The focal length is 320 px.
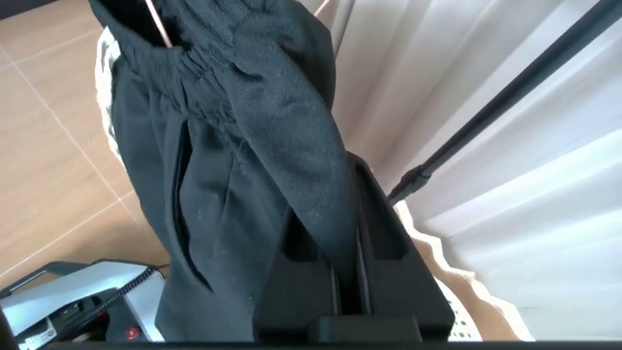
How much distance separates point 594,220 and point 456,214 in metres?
0.41

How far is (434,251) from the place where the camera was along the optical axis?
131.7 centimetres

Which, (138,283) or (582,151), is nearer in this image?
(582,151)

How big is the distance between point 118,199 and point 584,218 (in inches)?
59.80

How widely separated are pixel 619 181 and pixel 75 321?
4.480ft

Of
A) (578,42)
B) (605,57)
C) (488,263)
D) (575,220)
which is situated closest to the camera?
(578,42)

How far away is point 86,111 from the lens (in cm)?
133.9

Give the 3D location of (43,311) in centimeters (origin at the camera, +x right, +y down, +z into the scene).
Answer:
(-71.4, 36.6, 82.6)

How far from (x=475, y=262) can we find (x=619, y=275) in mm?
442

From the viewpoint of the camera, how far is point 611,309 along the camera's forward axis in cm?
86.2

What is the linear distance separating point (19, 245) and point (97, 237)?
0.816ft

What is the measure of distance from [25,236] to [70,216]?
15.0 centimetres

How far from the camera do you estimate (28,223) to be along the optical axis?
1146mm

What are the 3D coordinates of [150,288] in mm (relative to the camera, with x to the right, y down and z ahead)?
(-479, 340, 934)

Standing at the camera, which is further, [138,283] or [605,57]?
[138,283]

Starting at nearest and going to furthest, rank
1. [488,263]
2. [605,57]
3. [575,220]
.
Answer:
[605,57] < [575,220] < [488,263]

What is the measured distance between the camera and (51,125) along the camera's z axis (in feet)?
4.25

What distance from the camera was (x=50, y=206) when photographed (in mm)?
1185

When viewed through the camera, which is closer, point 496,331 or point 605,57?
point 605,57

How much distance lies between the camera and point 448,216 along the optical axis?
1.15m

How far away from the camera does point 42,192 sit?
1201 mm

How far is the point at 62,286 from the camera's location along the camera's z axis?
87.7 cm

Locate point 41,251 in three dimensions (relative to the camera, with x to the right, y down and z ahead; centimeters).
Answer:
(-97.0, 27.5, 111.5)
